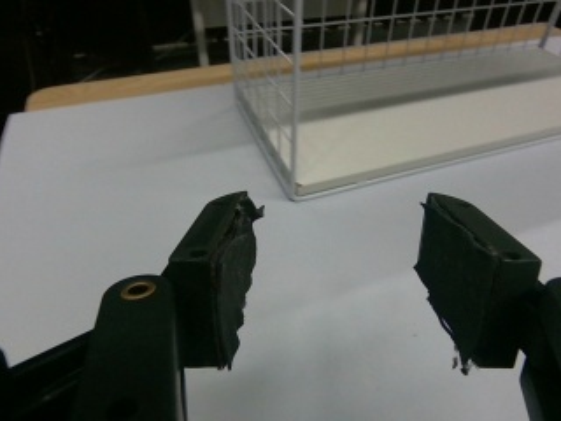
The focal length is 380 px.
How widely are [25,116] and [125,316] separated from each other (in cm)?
37.7

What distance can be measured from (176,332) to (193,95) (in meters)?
0.359

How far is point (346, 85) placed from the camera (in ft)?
1.243

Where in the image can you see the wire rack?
[421, 97]

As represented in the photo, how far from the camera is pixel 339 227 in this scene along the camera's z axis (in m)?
0.258

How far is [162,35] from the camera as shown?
177.5 centimetres

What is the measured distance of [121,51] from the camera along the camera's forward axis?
170.2cm

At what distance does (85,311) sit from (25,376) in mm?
168

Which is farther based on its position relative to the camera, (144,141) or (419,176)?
(144,141)

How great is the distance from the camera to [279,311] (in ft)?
0.697

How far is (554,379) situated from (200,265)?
6.7 cm

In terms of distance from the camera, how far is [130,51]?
5.599 ft

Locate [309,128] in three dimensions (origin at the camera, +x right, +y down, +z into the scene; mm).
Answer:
(25, -69, 320)

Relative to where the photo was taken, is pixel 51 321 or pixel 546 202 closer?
pixel 51 321

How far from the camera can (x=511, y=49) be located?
449mm

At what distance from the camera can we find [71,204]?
10.87 inches

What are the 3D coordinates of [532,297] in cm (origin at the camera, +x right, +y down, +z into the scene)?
(5.0, 1.7, 7.3)

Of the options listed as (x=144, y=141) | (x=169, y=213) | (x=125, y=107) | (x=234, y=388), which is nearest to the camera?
(x=234, y=388)
